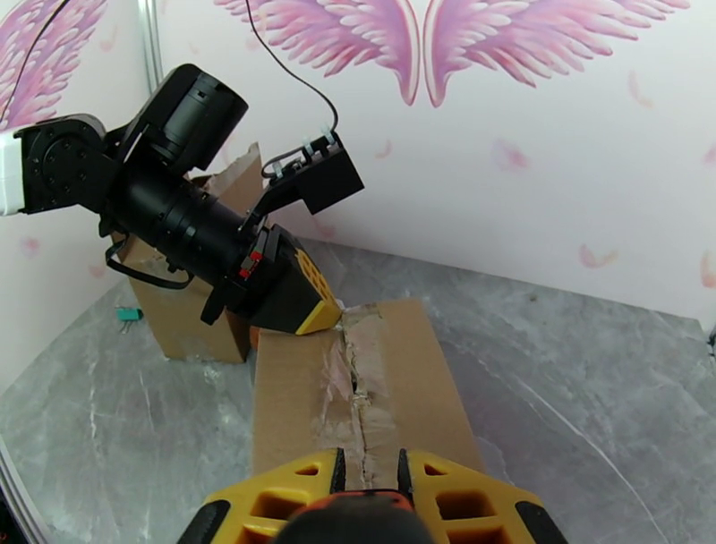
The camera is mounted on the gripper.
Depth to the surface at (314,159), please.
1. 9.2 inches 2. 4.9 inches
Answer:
1.
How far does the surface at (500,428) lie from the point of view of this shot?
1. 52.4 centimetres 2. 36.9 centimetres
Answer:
2.
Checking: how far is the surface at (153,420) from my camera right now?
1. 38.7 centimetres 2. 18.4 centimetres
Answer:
1.
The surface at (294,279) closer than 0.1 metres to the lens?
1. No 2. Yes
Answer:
1.
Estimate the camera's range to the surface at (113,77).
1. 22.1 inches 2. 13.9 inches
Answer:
1.
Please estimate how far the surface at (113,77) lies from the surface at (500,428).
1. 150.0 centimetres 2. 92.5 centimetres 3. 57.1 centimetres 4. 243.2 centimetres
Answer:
2.
